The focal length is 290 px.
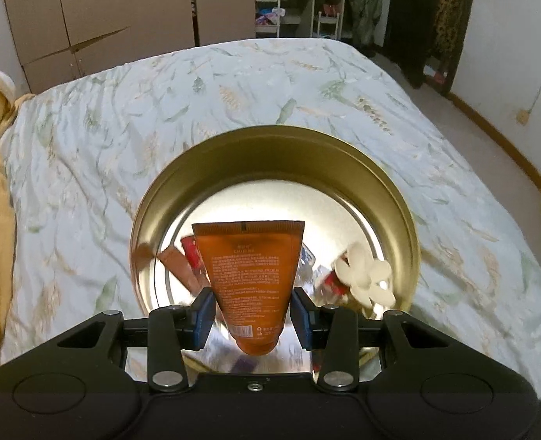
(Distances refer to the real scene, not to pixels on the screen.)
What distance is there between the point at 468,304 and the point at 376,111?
1.196ft

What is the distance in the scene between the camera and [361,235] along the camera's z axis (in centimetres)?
34.4

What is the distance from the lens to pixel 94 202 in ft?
1.16

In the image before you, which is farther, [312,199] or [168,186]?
[312,199]

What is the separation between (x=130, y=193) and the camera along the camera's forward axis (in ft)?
1.19

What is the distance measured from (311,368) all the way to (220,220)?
200 millimetres

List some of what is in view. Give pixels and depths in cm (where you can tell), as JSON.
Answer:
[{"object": "red packet", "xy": [190, 250]}, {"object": "orange tube", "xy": [252, 282], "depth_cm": 14.2}, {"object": "round tin", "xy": [370, 189], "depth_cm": 32.6}]

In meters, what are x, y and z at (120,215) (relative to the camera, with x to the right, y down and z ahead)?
(-0.193, -0.007, 0.341)

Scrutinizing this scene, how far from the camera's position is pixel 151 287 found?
276mm

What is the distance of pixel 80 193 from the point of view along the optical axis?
36.2 cm

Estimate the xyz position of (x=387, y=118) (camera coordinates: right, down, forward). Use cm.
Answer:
(21.3, -18.3, 47.4)

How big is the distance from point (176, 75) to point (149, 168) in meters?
0.28

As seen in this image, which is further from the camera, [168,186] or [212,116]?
[212,116]

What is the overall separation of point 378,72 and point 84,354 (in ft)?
2.46

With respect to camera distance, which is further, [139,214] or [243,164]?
[243,164]

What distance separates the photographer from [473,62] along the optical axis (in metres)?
1.49

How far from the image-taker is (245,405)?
0.166 ft

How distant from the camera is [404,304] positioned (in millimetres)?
229
